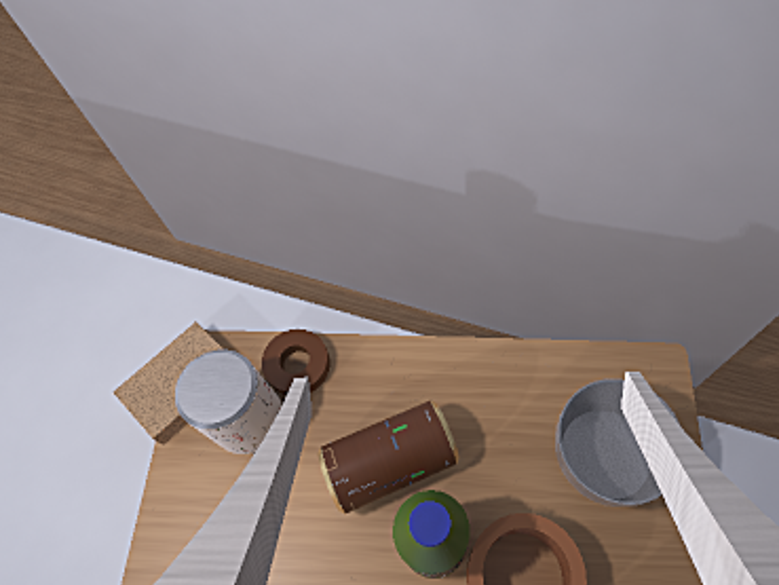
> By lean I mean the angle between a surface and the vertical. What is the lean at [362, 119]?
Roughly 0 deg
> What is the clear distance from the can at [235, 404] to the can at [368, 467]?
Roughly 5.6 cm
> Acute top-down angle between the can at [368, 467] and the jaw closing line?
Roughly 22 deg
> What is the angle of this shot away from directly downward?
Roughly 27 deg
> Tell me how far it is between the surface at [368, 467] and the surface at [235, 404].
Roughly 13.2 cm
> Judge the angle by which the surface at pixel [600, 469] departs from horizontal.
Roughly 0 deg
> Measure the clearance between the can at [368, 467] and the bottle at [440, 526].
Roughly 2.2 cm
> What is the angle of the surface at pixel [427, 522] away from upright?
Roughly 90 deg
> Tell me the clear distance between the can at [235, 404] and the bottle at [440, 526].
Roughly 16.0 cm
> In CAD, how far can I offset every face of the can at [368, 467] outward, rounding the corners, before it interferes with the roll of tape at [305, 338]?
Roughly 7.0 cm
